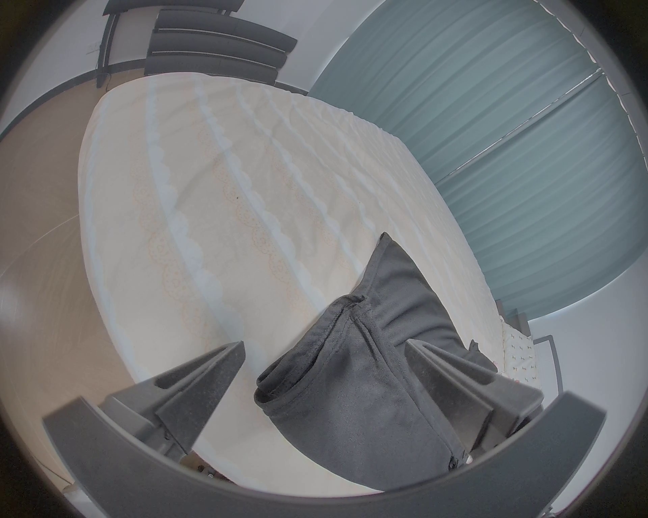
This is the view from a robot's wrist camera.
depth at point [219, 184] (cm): 15
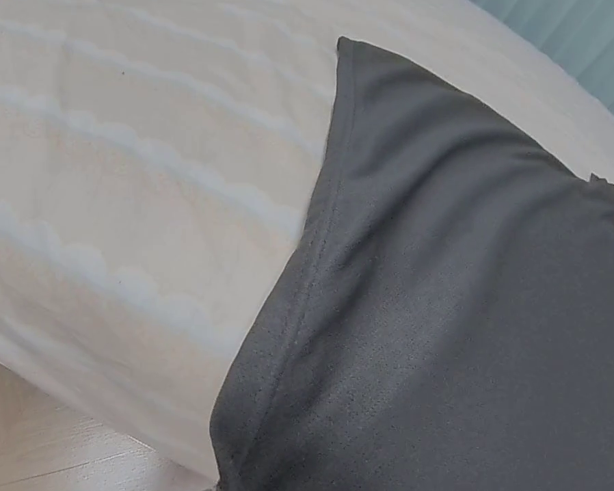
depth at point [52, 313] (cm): 16
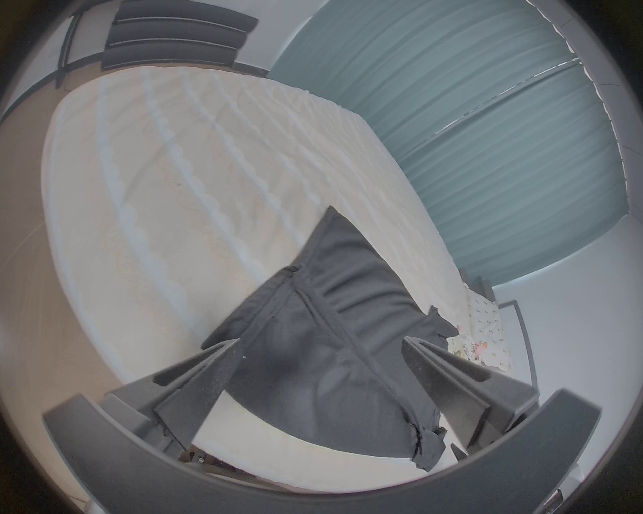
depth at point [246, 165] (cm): 21
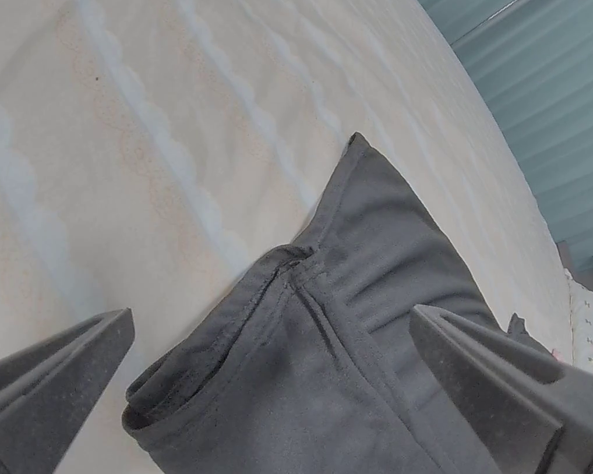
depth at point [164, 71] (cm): 16
